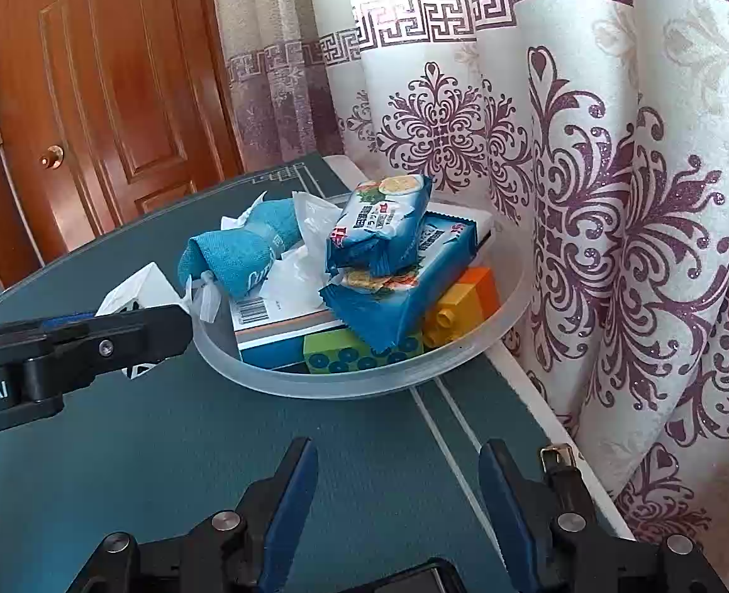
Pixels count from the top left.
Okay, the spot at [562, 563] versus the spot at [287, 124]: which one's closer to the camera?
The spot at [562, 563].
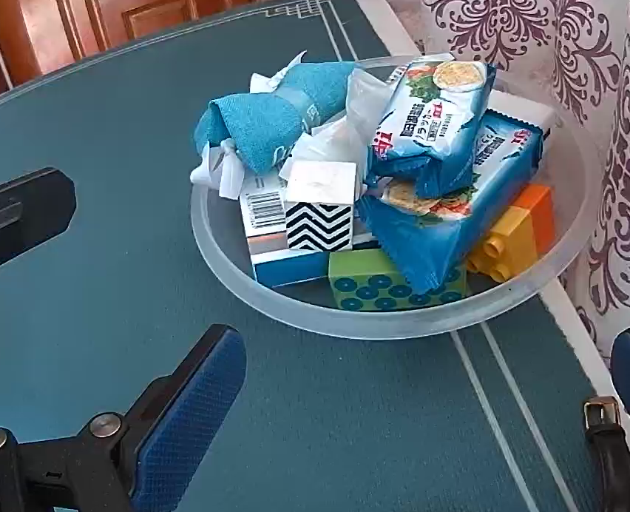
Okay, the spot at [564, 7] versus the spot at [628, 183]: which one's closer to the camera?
The spot at [628, 183].
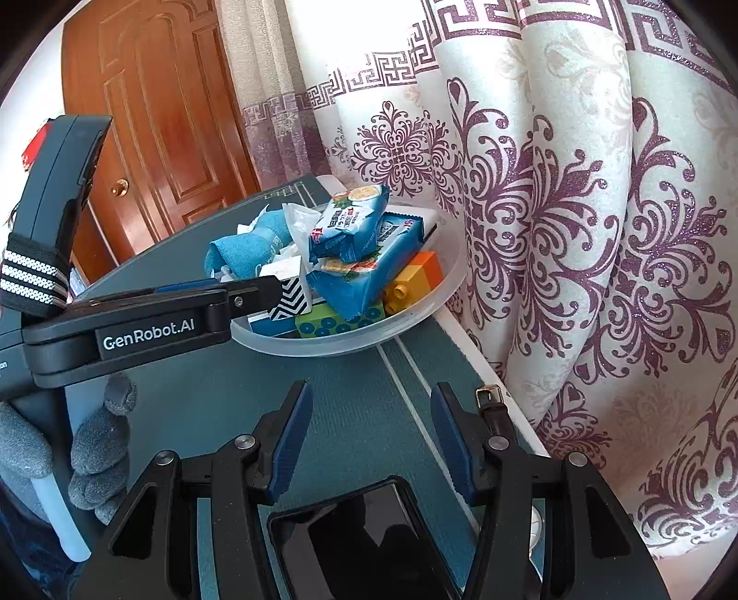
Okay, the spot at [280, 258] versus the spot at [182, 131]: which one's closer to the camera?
The spot at [280, 258].
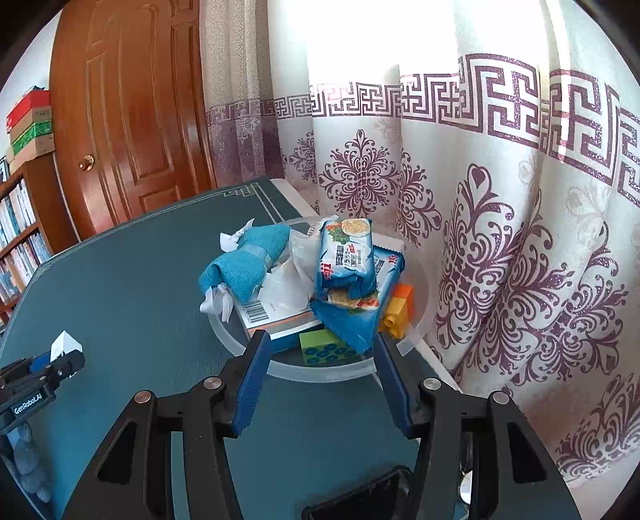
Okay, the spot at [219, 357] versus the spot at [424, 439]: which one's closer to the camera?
The spot at [424, 439].
